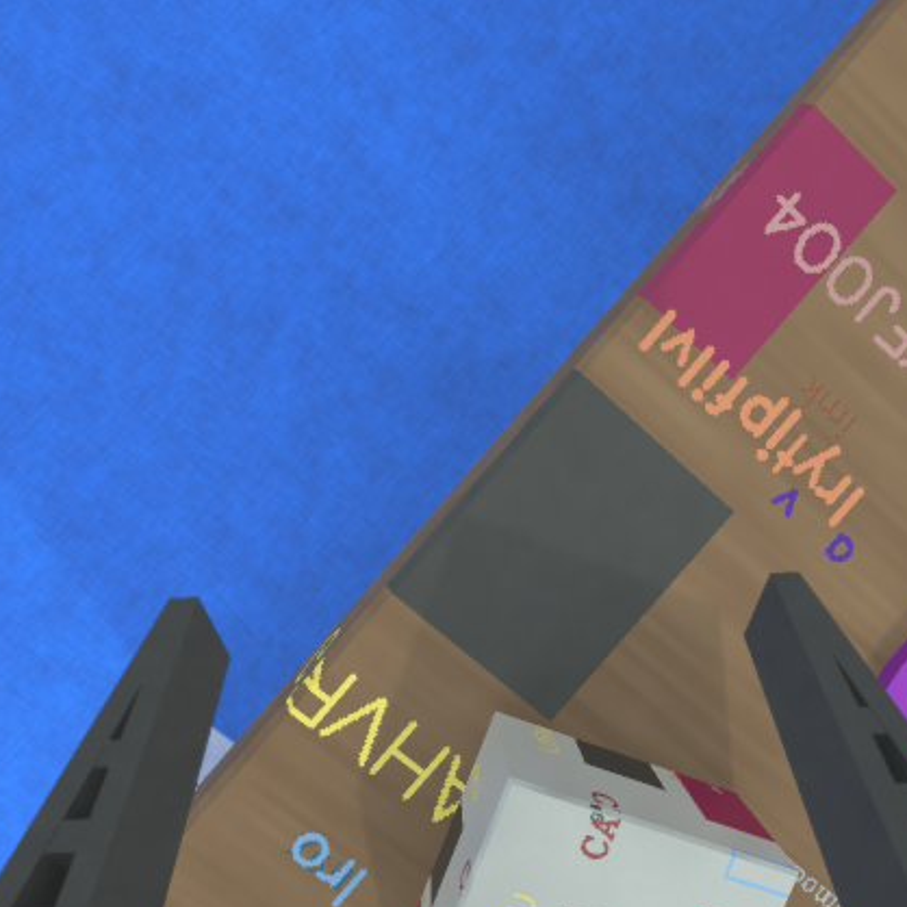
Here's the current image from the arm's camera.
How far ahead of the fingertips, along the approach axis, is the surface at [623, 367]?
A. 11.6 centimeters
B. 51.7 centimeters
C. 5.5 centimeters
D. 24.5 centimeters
C

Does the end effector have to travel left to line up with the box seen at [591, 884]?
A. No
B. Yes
A

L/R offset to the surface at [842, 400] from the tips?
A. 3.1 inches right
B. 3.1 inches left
A

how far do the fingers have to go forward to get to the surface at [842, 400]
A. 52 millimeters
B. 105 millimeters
A

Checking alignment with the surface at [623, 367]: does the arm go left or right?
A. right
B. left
A

